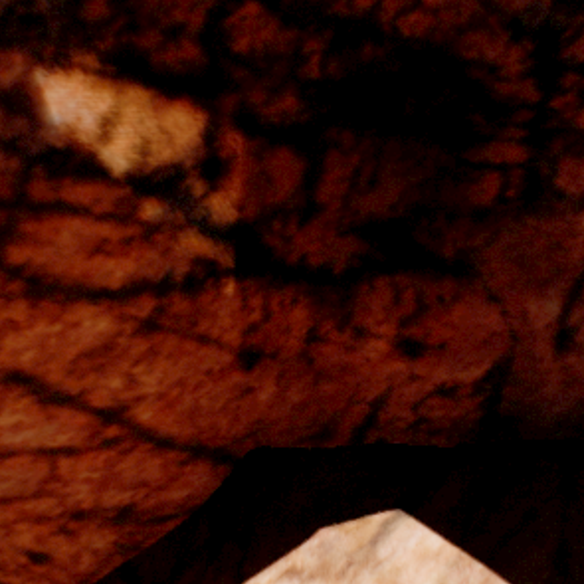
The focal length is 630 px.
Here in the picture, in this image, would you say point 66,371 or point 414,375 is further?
point 414,375

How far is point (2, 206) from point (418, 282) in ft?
8.89

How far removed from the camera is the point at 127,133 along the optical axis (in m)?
3.84

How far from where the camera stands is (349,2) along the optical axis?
13.6ft

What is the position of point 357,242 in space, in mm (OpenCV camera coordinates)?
(526, -376, 4801)

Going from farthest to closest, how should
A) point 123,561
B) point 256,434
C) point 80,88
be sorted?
point 123,561, point 256,434, point 80,88

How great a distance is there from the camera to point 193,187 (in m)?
4.05

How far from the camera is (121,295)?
4036 mm

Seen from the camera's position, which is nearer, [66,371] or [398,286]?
[66,371]

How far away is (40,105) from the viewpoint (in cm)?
368

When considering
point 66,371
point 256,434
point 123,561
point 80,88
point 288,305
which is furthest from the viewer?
point 123,561

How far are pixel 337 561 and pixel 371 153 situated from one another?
288 centimetres

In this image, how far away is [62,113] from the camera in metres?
3.70

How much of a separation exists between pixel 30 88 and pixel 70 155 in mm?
391

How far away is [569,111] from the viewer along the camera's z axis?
419cm

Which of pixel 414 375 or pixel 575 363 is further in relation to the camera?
pixel 414 375

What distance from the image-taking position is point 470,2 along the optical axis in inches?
162

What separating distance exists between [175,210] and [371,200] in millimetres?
1535

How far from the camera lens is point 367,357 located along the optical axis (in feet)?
15.4

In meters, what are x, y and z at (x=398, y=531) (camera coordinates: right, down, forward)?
(0.74, 1.62, 4.19)

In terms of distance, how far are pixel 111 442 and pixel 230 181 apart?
198 cm

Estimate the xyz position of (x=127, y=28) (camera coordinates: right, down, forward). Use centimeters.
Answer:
(-90, -150, 384)

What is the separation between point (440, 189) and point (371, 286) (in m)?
1.05
